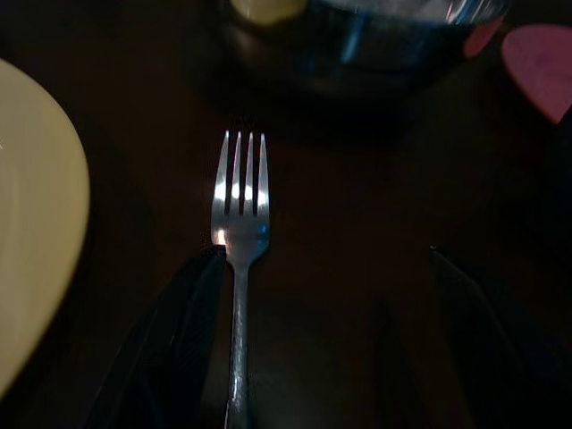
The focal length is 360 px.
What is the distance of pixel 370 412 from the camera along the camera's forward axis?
0.118 metres

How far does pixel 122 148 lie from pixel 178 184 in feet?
0.109

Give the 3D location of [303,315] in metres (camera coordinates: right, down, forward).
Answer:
(0.006, 0.038, 0.133)

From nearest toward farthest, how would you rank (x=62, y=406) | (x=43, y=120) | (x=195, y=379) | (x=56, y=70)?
1. (x=195, y=379)
2. (x=62, y=406)
3. (x=43, y=120)
4. (x=56, y=70)

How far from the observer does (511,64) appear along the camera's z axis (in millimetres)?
261

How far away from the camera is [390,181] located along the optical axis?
0.185m

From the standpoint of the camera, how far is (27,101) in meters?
0.146

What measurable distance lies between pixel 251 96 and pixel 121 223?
0.326 feet

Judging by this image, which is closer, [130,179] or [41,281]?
[41,281]

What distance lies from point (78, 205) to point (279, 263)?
0.073m

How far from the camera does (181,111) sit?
0.187m

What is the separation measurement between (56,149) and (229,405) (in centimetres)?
10.8

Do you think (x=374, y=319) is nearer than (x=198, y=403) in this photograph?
No

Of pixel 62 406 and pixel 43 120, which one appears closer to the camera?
pixel 62 406

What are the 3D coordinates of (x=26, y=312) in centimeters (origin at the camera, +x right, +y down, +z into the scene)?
(-7.3, 2.9, 10.2)

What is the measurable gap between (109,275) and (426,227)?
0.448 feet

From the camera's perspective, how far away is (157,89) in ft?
0.639

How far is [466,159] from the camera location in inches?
8.13

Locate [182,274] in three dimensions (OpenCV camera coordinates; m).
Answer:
(-0.024, 0.015, 0.085)

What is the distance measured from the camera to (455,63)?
17.4cm

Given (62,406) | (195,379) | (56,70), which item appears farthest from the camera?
(56,70)

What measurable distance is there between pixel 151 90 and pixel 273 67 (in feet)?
0.227

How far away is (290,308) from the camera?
0.133 metres
